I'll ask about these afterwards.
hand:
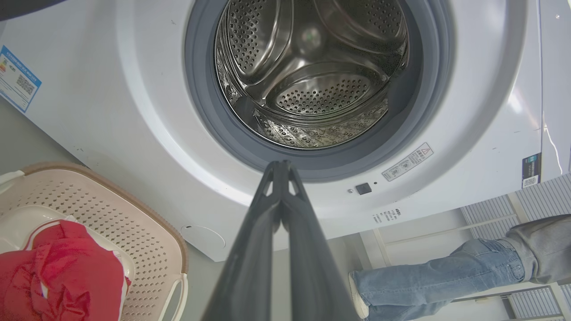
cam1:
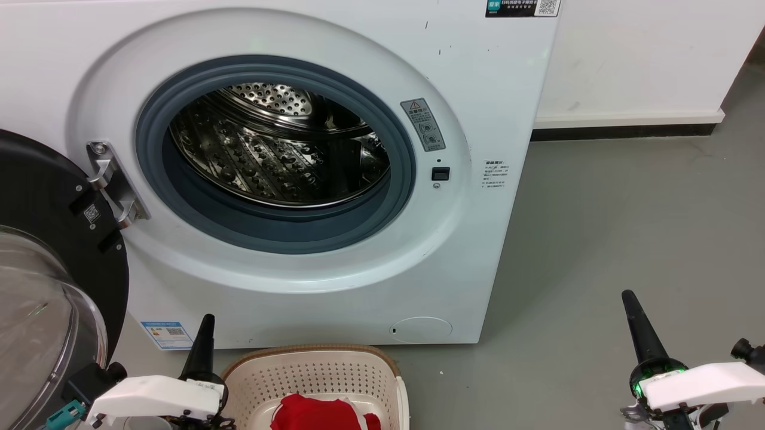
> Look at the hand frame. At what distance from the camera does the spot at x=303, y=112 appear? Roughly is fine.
Around 30 in.
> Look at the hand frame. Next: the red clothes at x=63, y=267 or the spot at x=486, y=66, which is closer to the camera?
Closer: the spot at x=486, y=66
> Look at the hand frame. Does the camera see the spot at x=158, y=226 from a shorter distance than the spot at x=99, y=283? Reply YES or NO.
NO.
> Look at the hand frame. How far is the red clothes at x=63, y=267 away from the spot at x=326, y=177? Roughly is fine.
Close to 16 in.
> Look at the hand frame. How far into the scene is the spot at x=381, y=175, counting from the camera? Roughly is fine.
The spot at x=381, y=175 sits about 15 in away.
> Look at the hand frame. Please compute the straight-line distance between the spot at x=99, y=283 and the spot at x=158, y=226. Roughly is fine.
Around 5 in.
